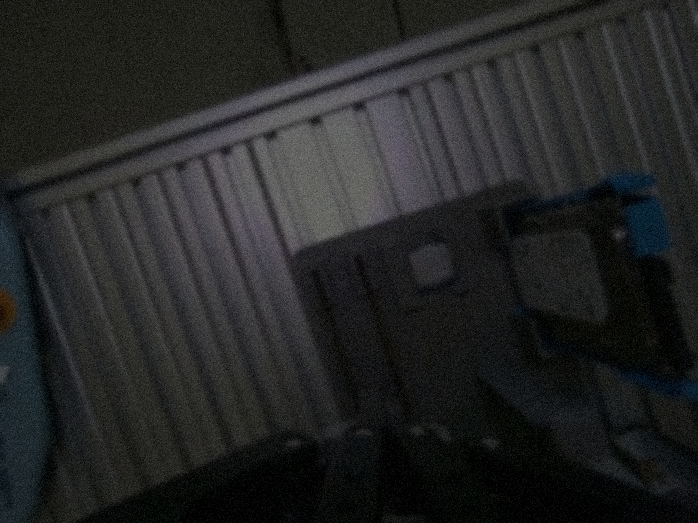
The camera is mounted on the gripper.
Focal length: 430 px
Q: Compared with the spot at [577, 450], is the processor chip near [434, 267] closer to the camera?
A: No.
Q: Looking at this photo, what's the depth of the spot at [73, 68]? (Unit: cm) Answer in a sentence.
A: It's roughly 103.8 cm from the lens.
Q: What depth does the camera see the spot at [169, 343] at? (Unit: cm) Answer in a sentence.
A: The camera is 36.3 cm from the spot at [169, 343].
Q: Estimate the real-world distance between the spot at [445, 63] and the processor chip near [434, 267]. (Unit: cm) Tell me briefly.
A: 17.3 cm
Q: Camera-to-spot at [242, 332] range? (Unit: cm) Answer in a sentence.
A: The camera is 36.4 cm from the spot at [242, 332].
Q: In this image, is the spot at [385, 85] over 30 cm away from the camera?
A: Yes.
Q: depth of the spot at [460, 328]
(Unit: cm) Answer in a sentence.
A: The spot at [460, 328] sits about 36.1 cm away.
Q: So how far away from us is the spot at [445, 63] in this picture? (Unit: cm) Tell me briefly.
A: Close to 36.2 cm.
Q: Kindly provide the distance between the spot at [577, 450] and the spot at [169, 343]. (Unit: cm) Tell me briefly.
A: Best guess: 30.7 cm.
